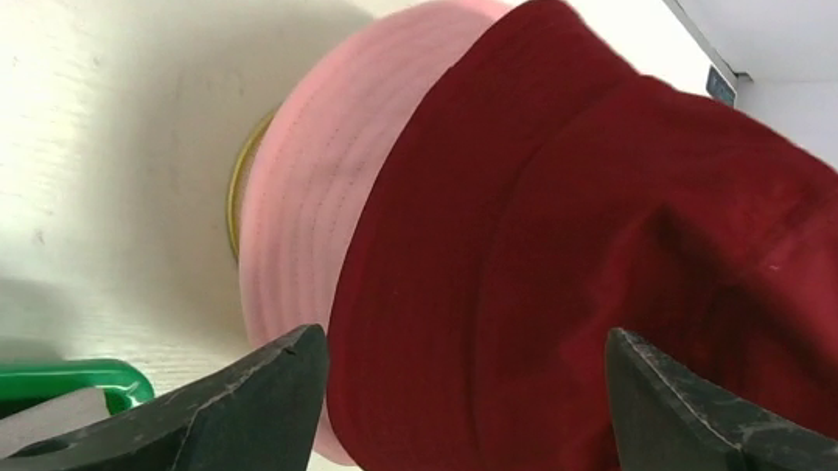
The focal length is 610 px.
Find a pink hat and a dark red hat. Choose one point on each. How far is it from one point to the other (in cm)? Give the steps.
Pink hat: pixel (327, 143), depth ≈ 22.6 cm
Dark red hat: pixel (562, 198), depth ≈ 18.6 cm
Difference in the image plane ≈ 8.6 cm
Depth difference = 22.6 − 18.6 = 4.0 cm
Total distance = √(difference in the image plane² + depth difference²) = √(8.6² + 4.0²) = 9.5 cm
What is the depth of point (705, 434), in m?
0.082
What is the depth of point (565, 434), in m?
0.207
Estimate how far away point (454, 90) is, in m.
0.203
